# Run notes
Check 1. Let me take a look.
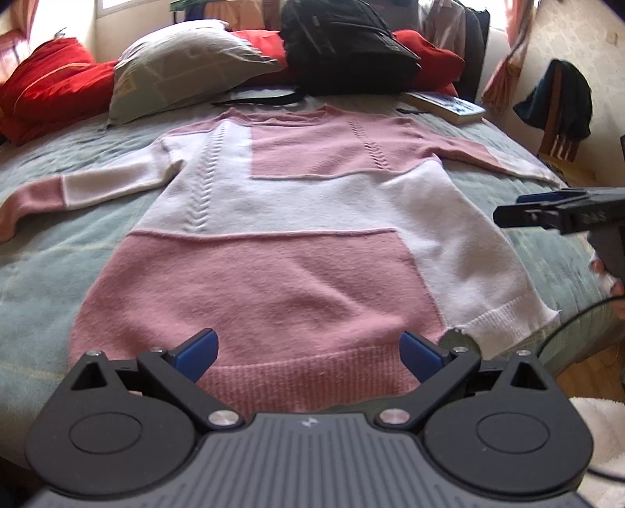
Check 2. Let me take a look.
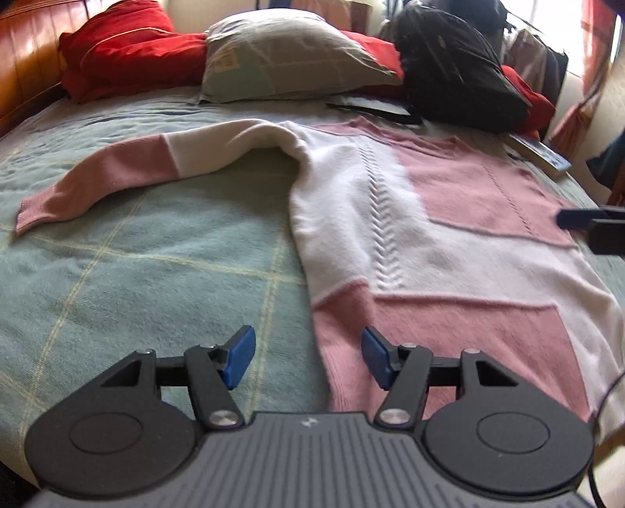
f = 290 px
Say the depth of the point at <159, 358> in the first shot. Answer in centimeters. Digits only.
8.4

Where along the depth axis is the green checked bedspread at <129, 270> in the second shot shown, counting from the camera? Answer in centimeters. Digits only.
19.9

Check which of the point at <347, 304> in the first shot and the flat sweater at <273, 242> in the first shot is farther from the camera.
flat sweater at <273, 242> in the first shot

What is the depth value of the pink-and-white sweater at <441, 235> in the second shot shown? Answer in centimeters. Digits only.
26.4

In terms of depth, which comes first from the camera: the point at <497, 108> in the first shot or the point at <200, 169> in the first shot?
point at <200, 169> in the first shot

